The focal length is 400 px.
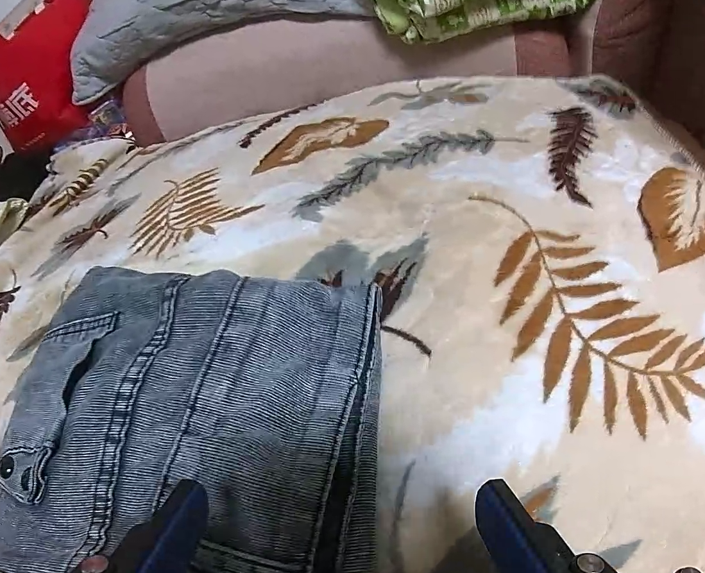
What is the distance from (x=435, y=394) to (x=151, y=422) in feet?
0.425

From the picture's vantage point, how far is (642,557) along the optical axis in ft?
0.326

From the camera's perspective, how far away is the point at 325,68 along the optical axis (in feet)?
1.841

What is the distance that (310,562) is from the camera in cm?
11.5

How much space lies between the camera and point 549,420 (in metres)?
0.154

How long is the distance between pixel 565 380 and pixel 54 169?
939 millimetres

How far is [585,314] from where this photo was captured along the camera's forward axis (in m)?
0.194

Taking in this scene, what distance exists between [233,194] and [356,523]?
33.1cm

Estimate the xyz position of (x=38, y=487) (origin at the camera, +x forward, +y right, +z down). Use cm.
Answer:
(12.6, -15.2, 8.6)

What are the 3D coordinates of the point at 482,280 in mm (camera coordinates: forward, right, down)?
(209, 70, -5)

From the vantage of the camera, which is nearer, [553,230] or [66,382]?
[66,382]

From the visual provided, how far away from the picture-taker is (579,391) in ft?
0.528

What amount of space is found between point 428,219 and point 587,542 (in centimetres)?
21.1

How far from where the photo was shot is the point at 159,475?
0.134 meters

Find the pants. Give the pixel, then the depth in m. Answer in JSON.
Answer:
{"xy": [216, 409], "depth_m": 0.153}

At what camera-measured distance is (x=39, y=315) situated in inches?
12.44

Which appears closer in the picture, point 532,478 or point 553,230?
point 532,478
